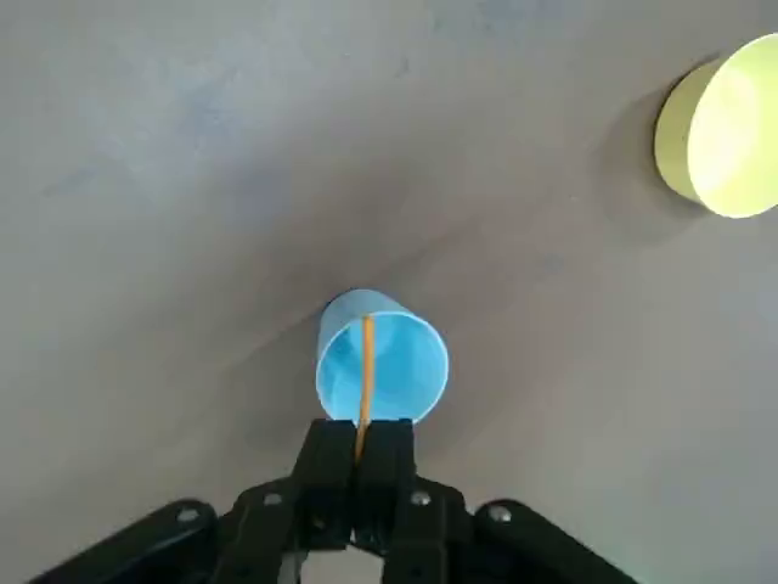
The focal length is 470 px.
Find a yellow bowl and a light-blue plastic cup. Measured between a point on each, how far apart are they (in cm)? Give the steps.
Yellow bowl: pixel (717, 124), depth ≈ 35.7 cm
Light-blue plastic cup: pixel (411, 355), depth ≈ 31.4 cm
Gap across the image ≈ 29.2 cm
Depth gap = 35.7 - 31.4 = 4.3 cm
Total distance = sqrt(gap across the image^2 + depth gap^2) = sqrt(29.2^2 + 4.3^2) = 29.5 cm
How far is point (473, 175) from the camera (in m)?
0.33
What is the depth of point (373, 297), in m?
0.31
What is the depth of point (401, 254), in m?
0.33
